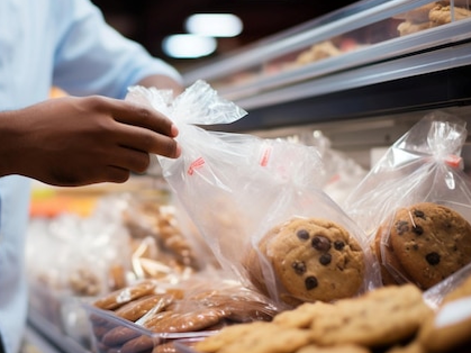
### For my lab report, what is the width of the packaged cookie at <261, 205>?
5.6 in

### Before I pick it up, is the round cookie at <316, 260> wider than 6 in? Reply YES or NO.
NO

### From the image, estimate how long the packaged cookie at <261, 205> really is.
11.4 in

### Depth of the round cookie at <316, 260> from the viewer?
32.6 in

